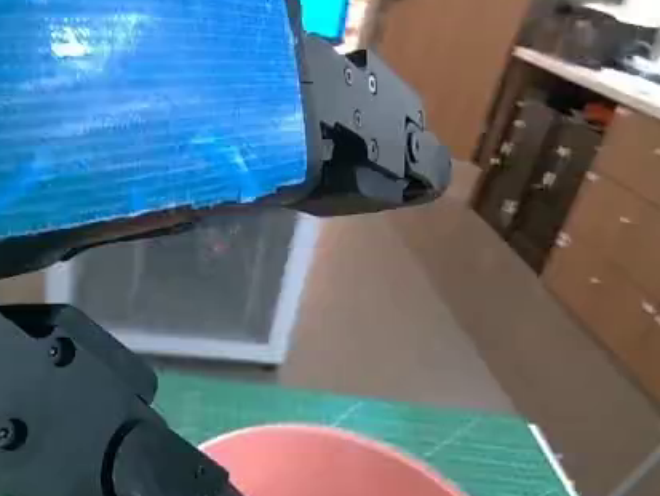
pixel (622, 188) camera depth: 2.40 m
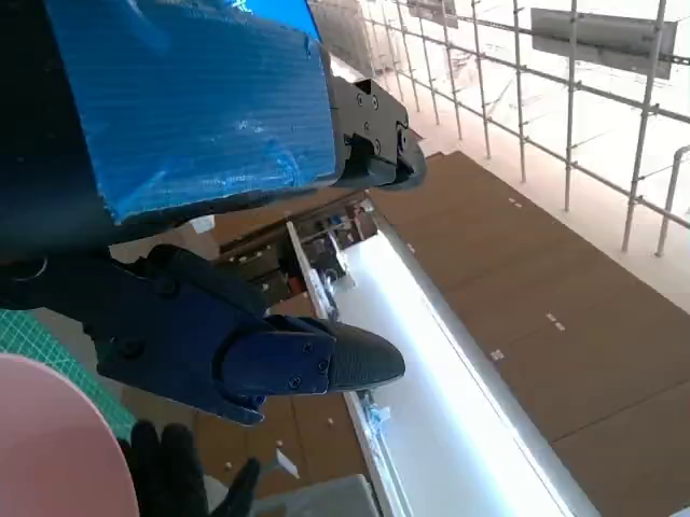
pixel (569, 119) camera depth: 3.05 m
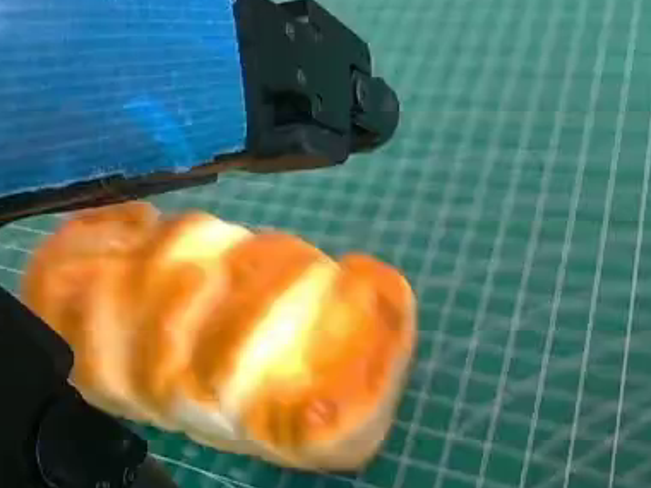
pixel (437, 379) camera depth: 0.19 m
